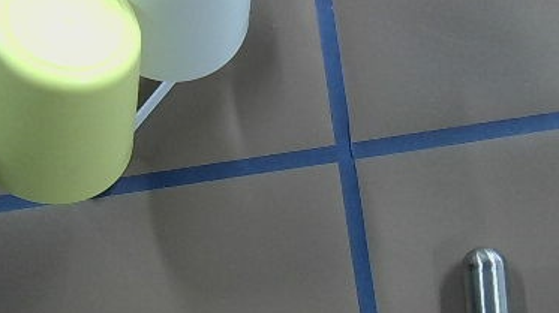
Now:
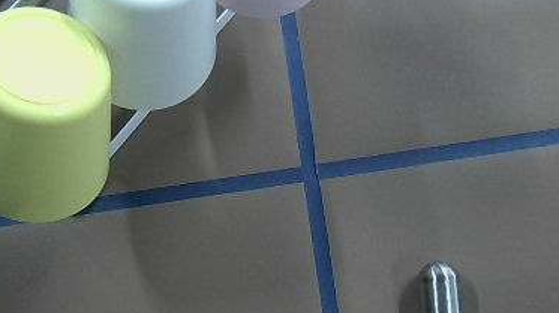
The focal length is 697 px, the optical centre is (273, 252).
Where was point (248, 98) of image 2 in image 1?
[278, 71]
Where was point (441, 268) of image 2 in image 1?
[487, 254]
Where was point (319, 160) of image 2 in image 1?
[355, 139]
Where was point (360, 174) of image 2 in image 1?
[398, 153]
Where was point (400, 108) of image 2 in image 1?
[442, 82]
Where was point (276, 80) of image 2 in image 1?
[308, 52]
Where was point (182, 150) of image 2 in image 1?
[207, 128]
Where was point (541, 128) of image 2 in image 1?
out of view
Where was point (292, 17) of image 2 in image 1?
out of view
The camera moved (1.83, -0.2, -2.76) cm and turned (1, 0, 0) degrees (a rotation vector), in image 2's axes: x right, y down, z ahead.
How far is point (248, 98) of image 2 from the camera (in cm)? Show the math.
Match in image 1: (278, 71)
Lens distortion: small
Without the rotation = (278, 71) rotated by (-1, 0, 0) degrees = (278, 84)
Parallax in x = 278 − 248 = 30 px
Pixels from centre = 278 − 273 = 5 px
Depth = (focal length × move right − pixels from centre × move ahead) ÷ parallax = (697 × 1.83 − 5 × (-2.76)) ÷ 30 = (1275.51 − (-13.8)) ÷ 30 = 1289.31 ÷ 30 = 43.0 cm
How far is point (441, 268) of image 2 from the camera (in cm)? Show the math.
Match in image 1: (487, 254)
Lens distortion: small
Without the rotation = (487, 254) rotated by (-1, 0, 0) degrees = (487, 266)
Parallax in x = 487 − 441 = 46 px
Pixels from centre = 487 − 273 = 214 px
Depth = (focal length × move right − pixels from centre × move ahead) ÷ parallax = (697 × 1.83 − 214 × (-2.76)) ÷ 46 = (1275.51 − (-590.64)) ÷ 46 = 1866.15 ÷ 46 = 40.6 cm
